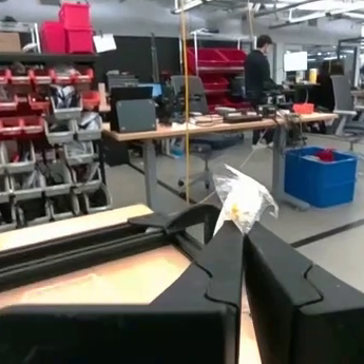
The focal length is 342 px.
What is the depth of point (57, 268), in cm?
41.8
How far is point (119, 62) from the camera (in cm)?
442.4
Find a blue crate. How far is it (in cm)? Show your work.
Location: (321, 176)
Endpoints: (284, 174), (356, 179)
Size in the image = √((356 − 284)² + (179 − 174)²) = 72 px
Actual size ≈ 60.2 cm
Depth = focal length × actual size ÷ size in the image = 342 × 60.2 ÷ 72 = 286.0 cm
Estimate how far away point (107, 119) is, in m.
2.10
